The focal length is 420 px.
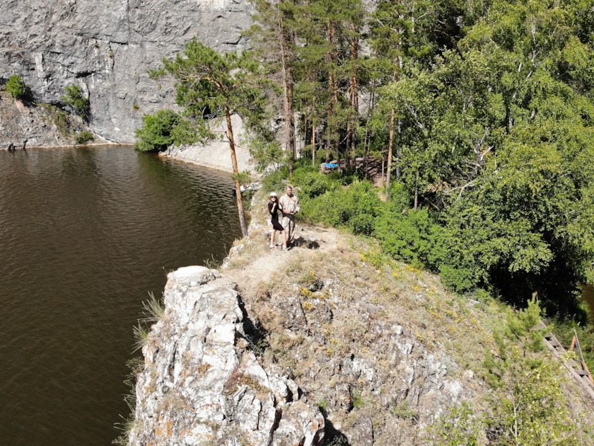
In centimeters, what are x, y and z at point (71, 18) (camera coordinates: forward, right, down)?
(5889, -3154, -2853)

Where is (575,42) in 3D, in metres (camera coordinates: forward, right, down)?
(26.75, 17.20, -11.14)

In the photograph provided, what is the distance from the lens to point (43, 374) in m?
16.6

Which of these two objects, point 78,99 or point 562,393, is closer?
point 562,393

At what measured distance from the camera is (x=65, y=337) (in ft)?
61.5

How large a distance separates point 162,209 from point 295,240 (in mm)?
20682

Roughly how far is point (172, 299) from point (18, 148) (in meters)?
56.6

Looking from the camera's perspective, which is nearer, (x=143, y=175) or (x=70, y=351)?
(x=70, y=351)

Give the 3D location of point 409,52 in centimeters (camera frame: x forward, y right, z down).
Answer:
(2393, 624, -952)

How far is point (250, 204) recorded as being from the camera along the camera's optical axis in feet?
106

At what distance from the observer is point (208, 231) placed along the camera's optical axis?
30.5 meters

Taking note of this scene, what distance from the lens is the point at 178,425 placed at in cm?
1084

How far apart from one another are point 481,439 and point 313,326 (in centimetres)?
605

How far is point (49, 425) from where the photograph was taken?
14487 millimetres

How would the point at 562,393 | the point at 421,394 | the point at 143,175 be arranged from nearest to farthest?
1. the point at 562,393
2. the point at 421,394
3. the point at 143,175

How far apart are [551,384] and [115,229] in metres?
27.9

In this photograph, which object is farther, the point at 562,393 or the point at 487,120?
the point at 487,120

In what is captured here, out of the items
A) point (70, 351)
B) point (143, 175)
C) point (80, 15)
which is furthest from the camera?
point (80, 15)

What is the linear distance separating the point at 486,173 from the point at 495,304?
6.15m

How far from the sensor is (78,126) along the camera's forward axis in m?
62.6

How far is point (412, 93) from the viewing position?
21729mm

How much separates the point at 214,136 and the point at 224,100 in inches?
79.6

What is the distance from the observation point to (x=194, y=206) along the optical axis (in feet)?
119
